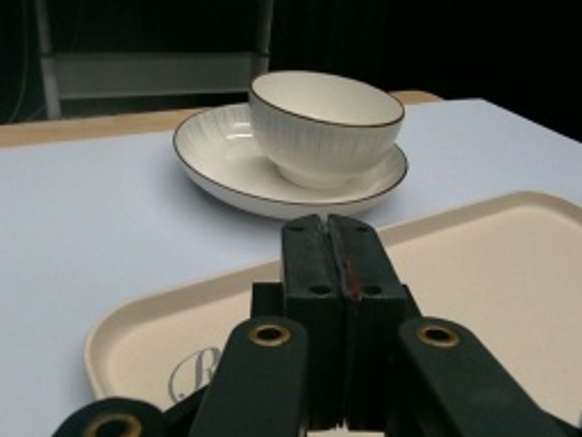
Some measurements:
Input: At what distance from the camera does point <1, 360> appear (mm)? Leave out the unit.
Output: 219
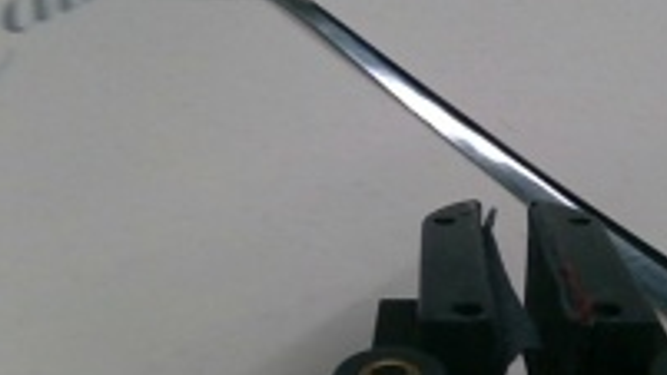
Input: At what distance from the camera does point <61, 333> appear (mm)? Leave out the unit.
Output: 135
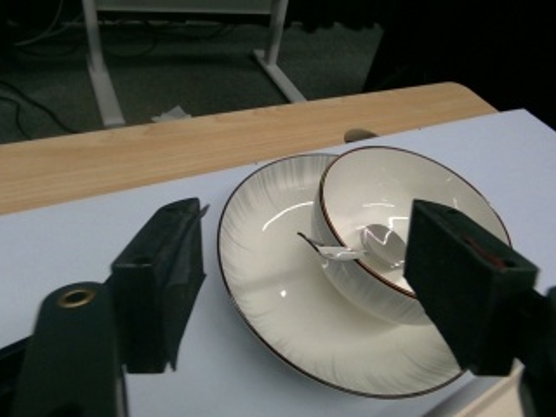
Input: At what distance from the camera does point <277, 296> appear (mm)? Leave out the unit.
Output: 239
